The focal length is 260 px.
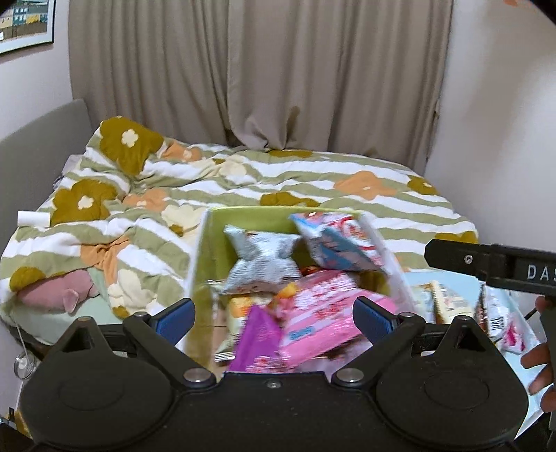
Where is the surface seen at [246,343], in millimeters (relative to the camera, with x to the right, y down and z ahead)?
(-27, 102, 246)

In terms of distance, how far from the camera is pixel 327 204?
909mm

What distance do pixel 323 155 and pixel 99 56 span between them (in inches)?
53.36

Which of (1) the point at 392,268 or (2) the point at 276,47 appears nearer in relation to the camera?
(1) the point at 392,268

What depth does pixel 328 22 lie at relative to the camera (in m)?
0.91

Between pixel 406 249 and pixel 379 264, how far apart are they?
575 mm

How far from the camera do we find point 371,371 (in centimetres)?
6.2

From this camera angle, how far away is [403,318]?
9.4 centimetres

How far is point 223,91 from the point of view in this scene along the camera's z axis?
1.11 metres

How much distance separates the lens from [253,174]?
1.05 metres

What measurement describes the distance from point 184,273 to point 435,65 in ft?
5.33

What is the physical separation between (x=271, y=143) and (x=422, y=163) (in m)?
0.95

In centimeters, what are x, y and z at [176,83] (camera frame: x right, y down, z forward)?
(-50.7, -82.2, 109.1)

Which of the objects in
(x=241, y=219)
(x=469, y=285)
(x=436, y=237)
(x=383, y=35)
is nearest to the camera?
(x=241, y=219)

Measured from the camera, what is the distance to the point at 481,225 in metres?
0.95

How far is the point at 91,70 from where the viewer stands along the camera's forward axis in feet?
2.97

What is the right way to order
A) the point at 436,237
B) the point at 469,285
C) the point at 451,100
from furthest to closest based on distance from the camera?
the point at 451,100, the point at 436,237, the point at 469,285

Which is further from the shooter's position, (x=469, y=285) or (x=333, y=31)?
(x=333, y=31)

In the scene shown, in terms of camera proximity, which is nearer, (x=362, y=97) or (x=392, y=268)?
(x=392, y=268)

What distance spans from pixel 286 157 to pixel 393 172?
53.7cm

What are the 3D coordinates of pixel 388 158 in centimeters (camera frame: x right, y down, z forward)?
(70.1, -51.0, 142.0)

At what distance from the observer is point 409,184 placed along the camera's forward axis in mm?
1119
